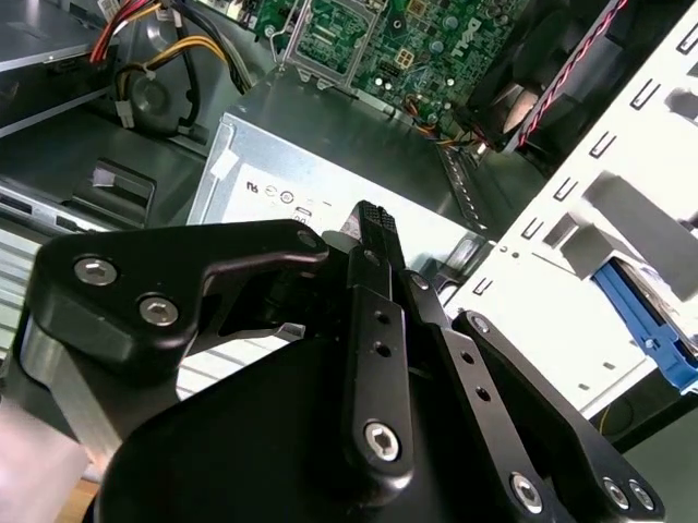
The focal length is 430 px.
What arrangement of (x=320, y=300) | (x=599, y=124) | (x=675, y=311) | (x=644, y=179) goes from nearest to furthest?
(x=320, y=300) → (x=599, y=124) → (x=675, y=311) → (x=644, y=179)

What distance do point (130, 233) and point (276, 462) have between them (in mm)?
52

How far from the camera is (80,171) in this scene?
0.269 metres

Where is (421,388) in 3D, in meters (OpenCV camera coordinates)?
(0.016, 0.027, 0.091)

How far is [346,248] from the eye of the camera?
0.432 feet

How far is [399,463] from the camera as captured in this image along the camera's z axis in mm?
61

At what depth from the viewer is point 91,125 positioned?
31.4 cm

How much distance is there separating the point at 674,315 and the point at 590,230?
9.9cm

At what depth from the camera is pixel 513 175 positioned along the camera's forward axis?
253 mm

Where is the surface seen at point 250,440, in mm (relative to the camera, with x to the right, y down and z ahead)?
(-14, 27, 64)

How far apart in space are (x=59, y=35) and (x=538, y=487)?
0.334m

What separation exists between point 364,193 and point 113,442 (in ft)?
0.533

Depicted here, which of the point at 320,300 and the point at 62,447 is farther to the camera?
the point at 62,447

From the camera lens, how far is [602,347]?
0.464 meters

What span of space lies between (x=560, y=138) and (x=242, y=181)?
5.75 inches

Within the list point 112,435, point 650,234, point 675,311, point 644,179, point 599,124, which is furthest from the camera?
point 644,179

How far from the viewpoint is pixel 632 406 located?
1674mm

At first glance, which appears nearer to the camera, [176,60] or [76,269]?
[76,269]

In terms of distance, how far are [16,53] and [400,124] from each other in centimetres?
23.3

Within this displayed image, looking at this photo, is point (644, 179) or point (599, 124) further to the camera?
point (644, 179)

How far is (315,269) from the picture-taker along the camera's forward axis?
111mm

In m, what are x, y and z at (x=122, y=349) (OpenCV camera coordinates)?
(-0.034, 0.014, 0.066)

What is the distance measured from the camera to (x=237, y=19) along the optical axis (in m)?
0.281
